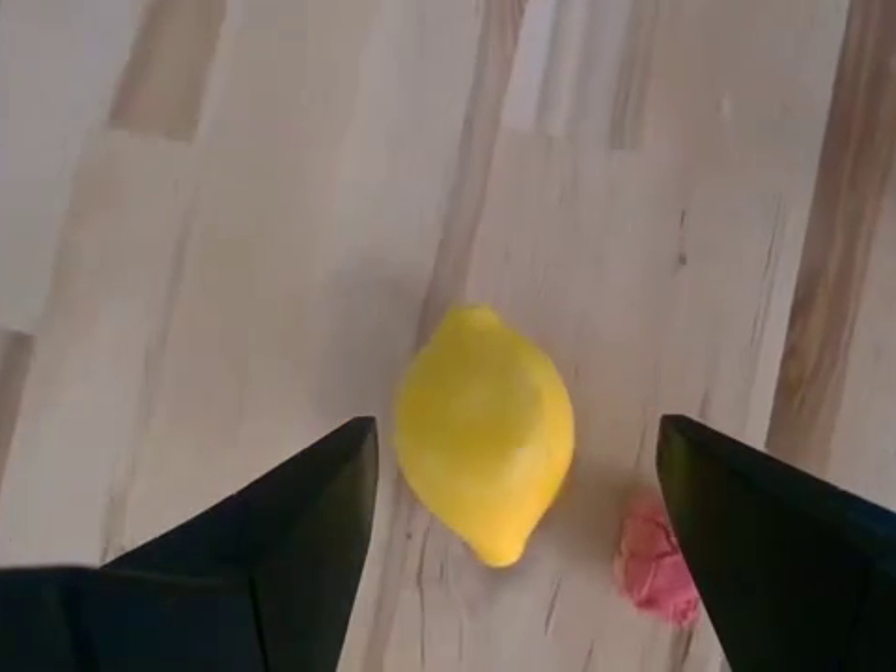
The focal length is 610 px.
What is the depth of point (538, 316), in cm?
17.0
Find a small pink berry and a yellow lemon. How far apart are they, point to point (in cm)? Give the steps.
Small pink berry: at (659, 559), depth ≈ 14.2 cm
Yellow lemon: at (486, 434), depth ≈ 13.1 cm
Difference in the image plane ≈ 5.2 cm
Depth difference = 14.2 - 13.1 = 1.1 cm
Straight-line distance = √(difference in the image plane² + depth difference²) = √(5.2² + 1.1²) = 5.3 cm
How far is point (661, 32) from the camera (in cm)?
17.0
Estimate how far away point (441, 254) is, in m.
0.17
